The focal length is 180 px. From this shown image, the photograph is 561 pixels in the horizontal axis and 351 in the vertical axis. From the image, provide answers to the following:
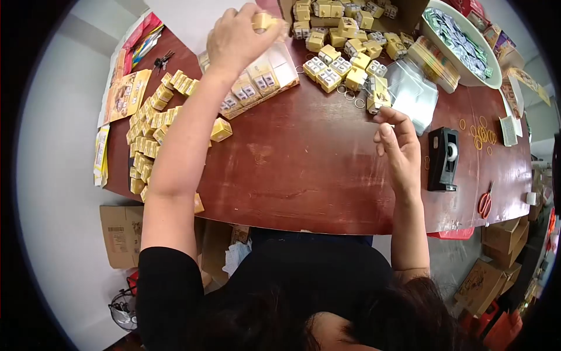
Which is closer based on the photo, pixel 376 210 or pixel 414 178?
pixel 414 178

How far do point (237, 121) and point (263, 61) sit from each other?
16.6cm

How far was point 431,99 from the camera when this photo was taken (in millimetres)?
306

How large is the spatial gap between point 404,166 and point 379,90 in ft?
0.69

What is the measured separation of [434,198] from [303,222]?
1.141ft

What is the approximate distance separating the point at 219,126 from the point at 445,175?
535 millimetres

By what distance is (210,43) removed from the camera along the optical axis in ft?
0.65

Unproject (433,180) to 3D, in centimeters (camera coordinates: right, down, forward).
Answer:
(33.5, 1.3, 33.1)

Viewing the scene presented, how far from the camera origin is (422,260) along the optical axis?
0.875 feet

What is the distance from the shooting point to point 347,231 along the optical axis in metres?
0.38

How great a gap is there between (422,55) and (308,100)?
331 mm

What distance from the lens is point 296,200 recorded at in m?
0.40

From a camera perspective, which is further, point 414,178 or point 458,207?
point 458,207

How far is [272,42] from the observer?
0.23m

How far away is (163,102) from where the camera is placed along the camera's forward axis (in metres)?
0.44

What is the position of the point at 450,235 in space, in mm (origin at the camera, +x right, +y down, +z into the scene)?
(657, 252, 500)

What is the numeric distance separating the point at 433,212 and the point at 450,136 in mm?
199

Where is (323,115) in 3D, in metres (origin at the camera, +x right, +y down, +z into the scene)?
(0.072, -0.136, 0.395)

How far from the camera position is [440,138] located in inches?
11.86

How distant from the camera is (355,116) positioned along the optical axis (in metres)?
0.39
